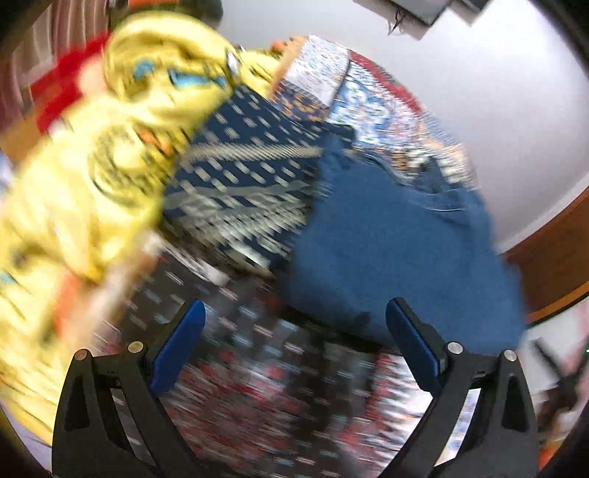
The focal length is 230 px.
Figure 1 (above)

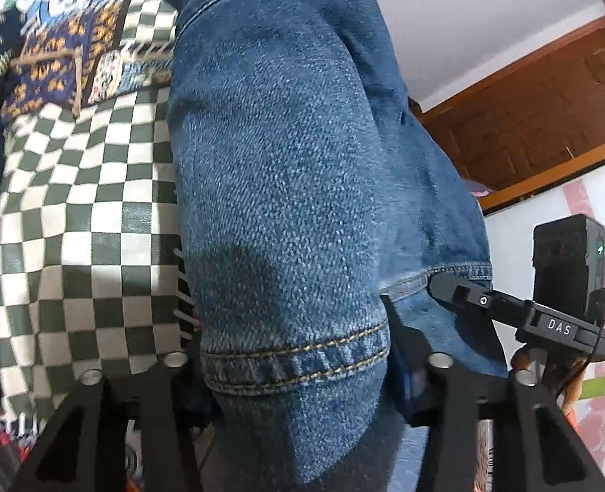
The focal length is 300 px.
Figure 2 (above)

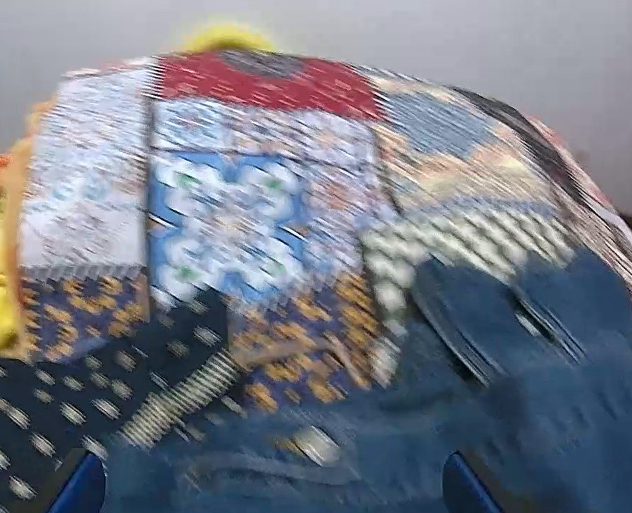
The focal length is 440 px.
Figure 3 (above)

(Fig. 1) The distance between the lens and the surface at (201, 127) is 0.202m.
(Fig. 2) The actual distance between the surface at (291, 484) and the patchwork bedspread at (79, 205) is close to 0.150m.
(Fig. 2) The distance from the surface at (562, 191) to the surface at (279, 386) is 1.290m.
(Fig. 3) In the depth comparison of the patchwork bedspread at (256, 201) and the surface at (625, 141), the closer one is the patchwork bedspread at (256, 201).
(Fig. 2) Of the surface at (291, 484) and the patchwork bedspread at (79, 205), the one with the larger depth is the patchwork bedspread at (79, 205).
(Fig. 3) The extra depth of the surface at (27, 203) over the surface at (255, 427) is 0.089m.
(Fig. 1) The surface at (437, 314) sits 0.169m from the camera.
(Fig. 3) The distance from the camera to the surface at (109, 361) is 0.252m.
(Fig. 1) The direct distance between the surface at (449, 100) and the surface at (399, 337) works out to 1.435m.
